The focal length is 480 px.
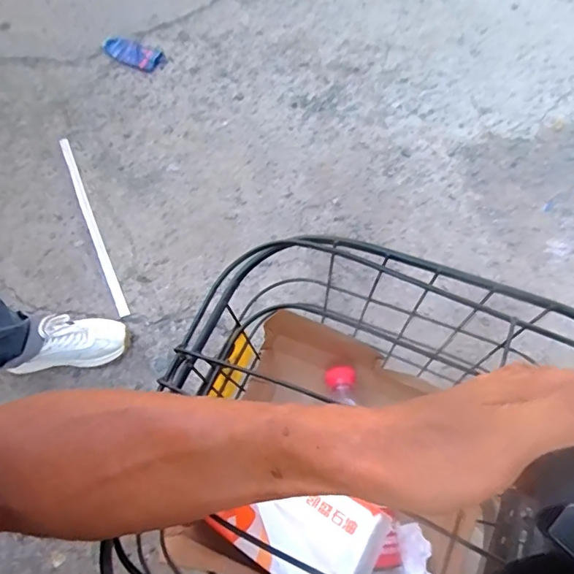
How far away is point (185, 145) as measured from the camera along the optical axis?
1.417 m

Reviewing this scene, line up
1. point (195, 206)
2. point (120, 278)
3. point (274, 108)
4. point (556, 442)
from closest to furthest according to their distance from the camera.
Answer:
point (556, 442)
point (120, 278)
point (195, 206)
point (274, 108)

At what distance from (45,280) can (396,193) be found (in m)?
0.939

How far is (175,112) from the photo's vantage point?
1.469 meters

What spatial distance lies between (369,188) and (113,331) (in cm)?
76.7

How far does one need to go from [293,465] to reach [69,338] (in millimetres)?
917

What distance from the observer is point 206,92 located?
1.526 m

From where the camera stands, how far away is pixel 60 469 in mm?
269

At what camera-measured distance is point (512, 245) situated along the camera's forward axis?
1255 mm

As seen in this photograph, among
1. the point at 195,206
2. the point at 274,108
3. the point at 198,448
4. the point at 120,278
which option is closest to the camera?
the point at 198,448

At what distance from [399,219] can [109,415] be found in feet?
3.723

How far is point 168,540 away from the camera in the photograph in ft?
1.425

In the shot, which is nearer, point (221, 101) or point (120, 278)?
point (120, 278)

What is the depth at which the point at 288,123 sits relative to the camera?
4.766 ft

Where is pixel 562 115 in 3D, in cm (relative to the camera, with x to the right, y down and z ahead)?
(85.1, -52.8, 149.3)

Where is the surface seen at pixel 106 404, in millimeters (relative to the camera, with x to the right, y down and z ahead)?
(-106, 69, 283)

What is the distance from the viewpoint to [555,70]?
5.217ft

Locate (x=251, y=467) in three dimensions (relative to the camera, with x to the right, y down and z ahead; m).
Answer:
(-0.018, 0.093, 0.251)

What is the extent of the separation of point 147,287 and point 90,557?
1.910ft

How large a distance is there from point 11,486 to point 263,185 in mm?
1134

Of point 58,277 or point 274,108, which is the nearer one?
point 58,277

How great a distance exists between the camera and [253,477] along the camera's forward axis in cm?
25.3

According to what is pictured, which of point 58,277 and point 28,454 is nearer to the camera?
point 28,454
